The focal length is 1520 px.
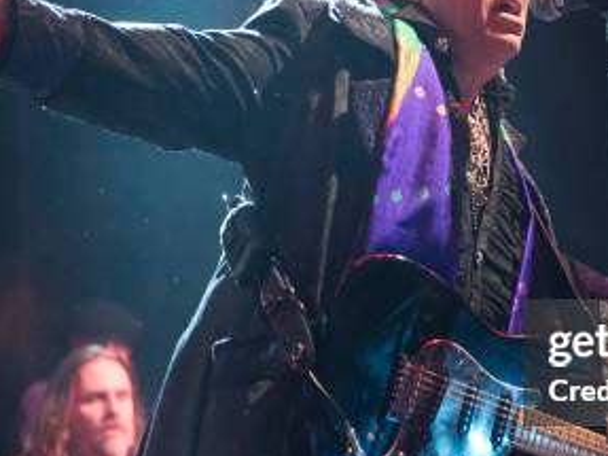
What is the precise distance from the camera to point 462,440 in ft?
9.96

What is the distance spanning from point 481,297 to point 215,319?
0.58 metres

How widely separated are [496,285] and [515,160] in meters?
0.35

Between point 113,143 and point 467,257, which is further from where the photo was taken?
point 113,143

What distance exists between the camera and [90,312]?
5.57 m

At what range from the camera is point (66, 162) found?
5.51 metres

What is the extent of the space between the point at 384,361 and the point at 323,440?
20 centimetres

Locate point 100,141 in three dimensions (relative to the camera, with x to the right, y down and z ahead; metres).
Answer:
(-0.74, -0.32, 5.60)

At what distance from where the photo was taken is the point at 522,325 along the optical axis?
329cm

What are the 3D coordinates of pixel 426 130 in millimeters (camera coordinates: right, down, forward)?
(257, -204, 3176)

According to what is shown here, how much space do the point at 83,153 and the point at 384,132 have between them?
263 cm

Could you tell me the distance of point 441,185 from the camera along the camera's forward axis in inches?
125

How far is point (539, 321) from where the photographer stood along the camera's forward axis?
3.35 m

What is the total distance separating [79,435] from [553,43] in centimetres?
226

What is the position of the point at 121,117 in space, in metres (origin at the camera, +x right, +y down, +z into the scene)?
(-0.34, -0.21, 2.91)

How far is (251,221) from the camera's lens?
10.2 ft

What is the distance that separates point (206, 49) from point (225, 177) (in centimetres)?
271

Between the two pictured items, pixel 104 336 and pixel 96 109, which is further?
pixel 104 336

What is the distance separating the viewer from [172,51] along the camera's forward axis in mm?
2961

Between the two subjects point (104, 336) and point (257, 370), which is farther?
point (104, 336)

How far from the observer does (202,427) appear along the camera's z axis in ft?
9.92
